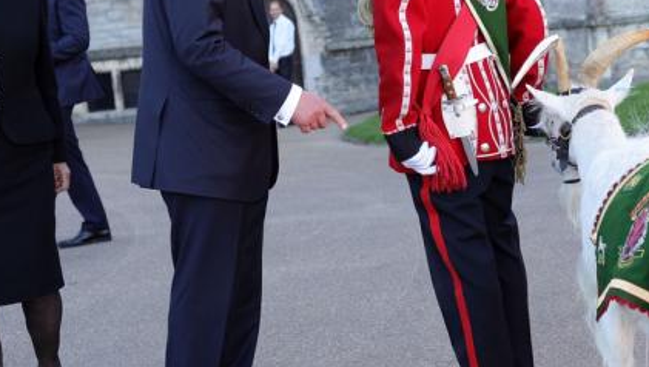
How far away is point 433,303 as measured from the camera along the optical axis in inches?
270

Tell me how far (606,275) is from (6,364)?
351 centimetres

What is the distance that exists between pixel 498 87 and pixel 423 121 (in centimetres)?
38

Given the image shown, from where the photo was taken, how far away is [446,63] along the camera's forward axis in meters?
4.52

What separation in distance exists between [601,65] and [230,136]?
1440 millimetres

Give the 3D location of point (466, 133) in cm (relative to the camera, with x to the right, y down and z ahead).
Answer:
(55, -19, 456)

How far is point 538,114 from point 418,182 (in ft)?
1.94

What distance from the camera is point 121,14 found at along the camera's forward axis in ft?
77.7

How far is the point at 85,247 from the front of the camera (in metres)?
9.53

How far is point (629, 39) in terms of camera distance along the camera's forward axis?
4432 millimetres

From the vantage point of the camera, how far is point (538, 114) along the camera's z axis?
4812 mm

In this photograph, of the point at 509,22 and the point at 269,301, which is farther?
the point at 269,301

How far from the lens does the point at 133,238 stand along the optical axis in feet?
32.2

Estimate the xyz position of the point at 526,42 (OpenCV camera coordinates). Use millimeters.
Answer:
(846, -591, 4921)

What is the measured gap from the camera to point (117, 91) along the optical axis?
2384 centimetres

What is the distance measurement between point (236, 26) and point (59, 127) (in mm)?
1052

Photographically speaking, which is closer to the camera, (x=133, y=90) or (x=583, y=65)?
(x=583, y=65)

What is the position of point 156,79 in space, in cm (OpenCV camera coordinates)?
(-63, -39, 452)

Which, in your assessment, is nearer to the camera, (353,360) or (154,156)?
(154,156)

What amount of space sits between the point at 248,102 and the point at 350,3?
18.3 metres

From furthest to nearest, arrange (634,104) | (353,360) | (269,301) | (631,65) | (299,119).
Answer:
(631,65) > (634,104) > (269,301) > (353,360) > (299,119)

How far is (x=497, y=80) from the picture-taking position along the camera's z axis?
4.70 meters

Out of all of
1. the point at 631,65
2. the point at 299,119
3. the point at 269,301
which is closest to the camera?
the point at 299,119
